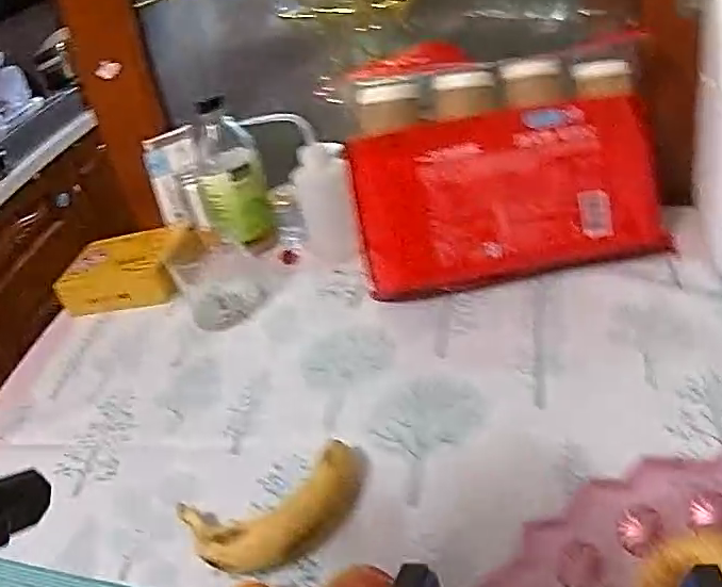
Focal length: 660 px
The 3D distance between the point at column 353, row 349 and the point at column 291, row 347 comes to 66 millimetres.
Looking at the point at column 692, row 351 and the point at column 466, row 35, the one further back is the point at column 466, row 35.
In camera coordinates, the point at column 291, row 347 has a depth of 624 millimetres.
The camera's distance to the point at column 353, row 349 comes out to 598 millimetres.
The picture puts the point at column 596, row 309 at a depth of 559 millimetres.
